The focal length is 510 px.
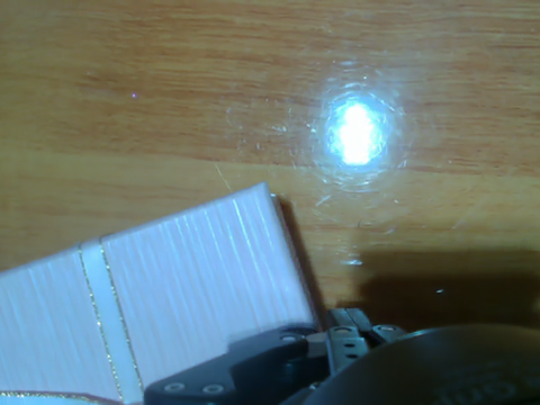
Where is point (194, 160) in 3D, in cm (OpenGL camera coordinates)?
(-4.4, 2.4, -29.0)

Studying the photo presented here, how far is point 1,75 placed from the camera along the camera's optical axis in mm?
310

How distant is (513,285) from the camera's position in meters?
0.263

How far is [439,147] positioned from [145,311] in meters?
0.168

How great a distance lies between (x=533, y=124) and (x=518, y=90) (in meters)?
0.019

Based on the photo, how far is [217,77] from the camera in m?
0.287

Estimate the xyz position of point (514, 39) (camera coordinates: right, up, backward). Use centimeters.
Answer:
(12.3, 8.2, -26.1)

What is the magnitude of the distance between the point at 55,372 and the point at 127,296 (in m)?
0.044

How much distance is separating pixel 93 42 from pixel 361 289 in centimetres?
21.0

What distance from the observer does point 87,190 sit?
302 mm

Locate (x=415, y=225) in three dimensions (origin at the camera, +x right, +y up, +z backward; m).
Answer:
(0.077, -0.012, -0.271)

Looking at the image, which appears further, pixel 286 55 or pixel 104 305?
pixel 286 55

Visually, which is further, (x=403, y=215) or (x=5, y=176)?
(x=5, y=176)

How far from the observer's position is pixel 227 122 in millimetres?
286

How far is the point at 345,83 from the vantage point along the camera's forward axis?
0.275 meters

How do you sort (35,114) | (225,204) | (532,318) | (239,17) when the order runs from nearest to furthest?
1. (225,204)
2. (532,318)
3. (239,17)
4. (35,114)

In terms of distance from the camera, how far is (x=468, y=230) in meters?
0.266

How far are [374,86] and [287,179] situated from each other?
68mm

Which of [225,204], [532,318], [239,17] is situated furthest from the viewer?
[239,17]

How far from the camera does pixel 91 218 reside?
11.91 inches

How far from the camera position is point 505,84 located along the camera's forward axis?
262mm

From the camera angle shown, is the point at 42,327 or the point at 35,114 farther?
the point at 35,114

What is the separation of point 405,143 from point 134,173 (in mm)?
154
